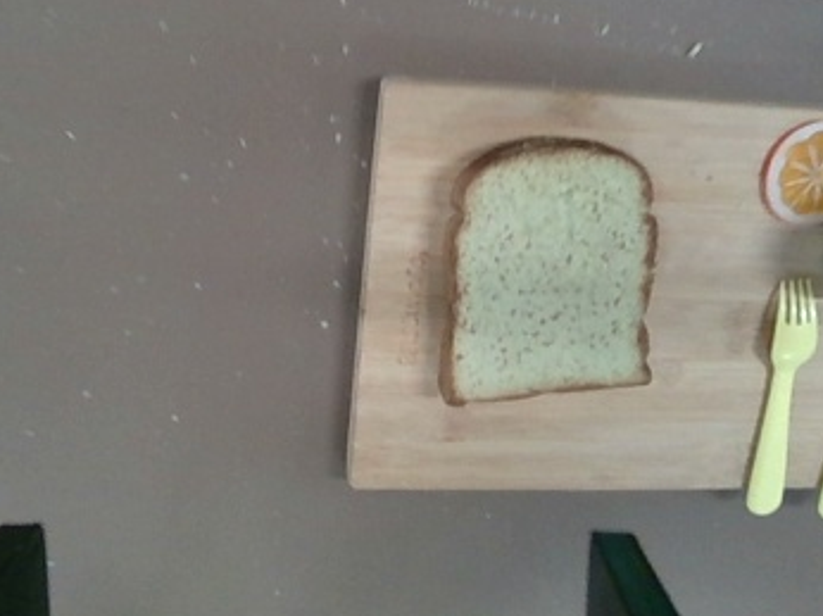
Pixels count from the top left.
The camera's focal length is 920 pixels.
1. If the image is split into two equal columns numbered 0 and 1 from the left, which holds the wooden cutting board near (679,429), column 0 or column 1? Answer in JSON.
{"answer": "column 1"}
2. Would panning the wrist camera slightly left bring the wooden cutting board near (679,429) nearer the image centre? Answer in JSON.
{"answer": "no"}
